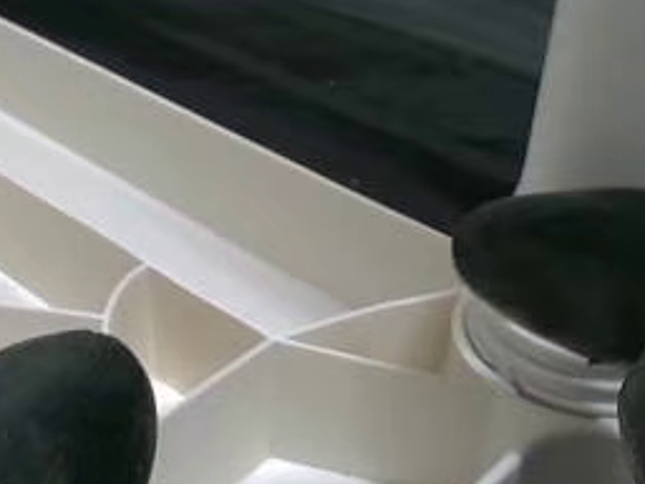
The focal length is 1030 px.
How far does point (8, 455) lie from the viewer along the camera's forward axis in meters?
0.071

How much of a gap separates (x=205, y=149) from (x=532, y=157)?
9.7 cm

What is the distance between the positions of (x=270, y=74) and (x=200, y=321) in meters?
0.151

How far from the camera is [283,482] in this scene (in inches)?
7.07

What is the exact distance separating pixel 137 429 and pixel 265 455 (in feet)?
0.305

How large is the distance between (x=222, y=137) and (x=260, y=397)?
81 millimetres

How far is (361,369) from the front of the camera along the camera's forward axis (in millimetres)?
176

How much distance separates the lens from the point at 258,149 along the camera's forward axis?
0.763 ft

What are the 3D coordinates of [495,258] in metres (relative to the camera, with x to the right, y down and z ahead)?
(0.026, 0.003, 0.154)

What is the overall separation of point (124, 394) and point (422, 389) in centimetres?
8.9

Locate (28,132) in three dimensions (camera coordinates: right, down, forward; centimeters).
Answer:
(-8.3, -3.1, 28.9)

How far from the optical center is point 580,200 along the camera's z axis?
15.4 centimetres

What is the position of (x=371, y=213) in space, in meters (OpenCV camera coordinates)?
(0.010, -0.006, 0.216)

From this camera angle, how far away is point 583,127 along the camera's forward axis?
0.525 ft

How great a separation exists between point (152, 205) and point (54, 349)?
0.169 m

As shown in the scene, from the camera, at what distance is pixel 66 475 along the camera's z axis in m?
0.076

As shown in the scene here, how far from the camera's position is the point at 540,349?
0.155 metres

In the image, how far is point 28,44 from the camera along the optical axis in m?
0.283
